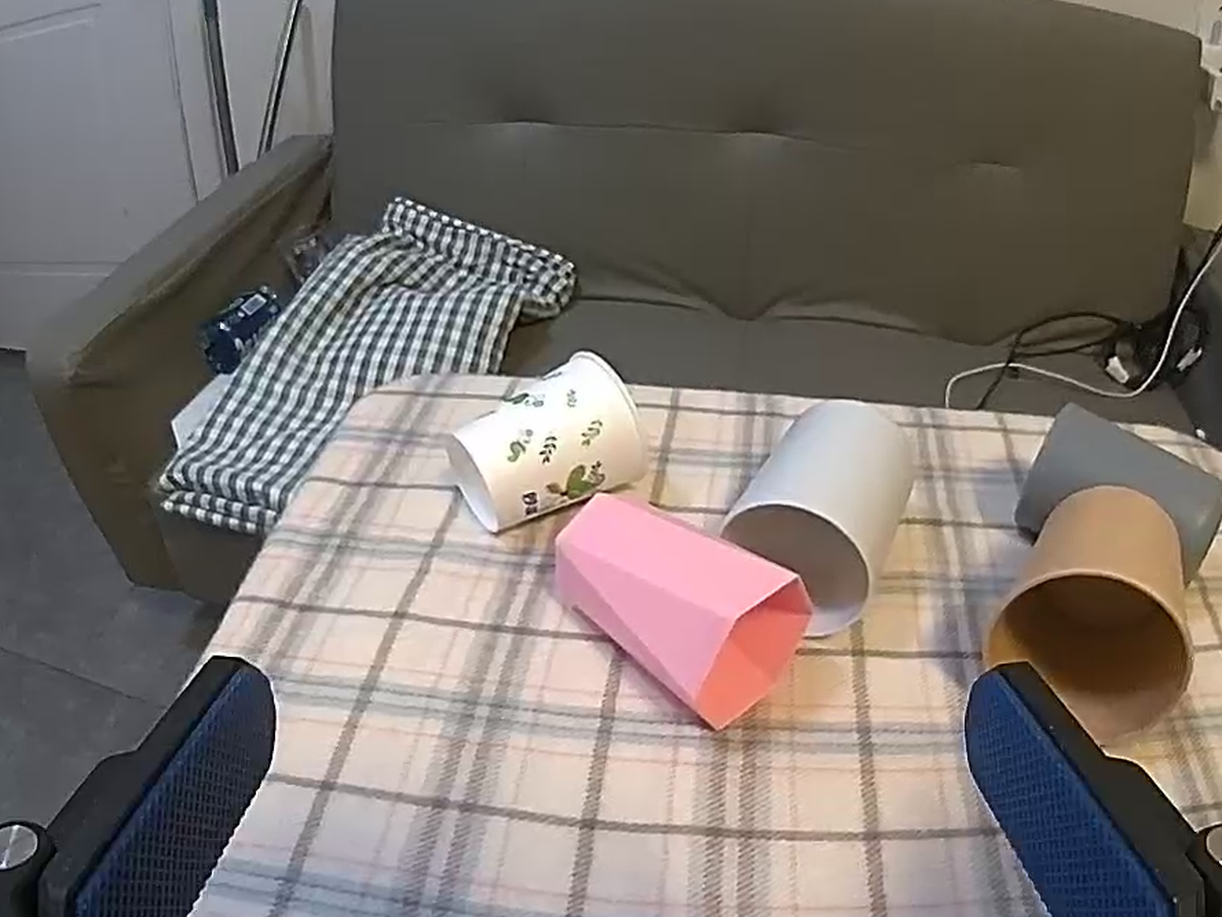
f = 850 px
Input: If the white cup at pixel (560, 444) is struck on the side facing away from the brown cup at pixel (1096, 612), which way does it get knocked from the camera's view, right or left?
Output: Right
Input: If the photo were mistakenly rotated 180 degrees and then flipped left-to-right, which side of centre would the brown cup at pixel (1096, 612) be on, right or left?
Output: Right
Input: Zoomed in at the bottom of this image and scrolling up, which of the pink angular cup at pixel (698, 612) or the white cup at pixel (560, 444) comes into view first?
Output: The pink angular cup
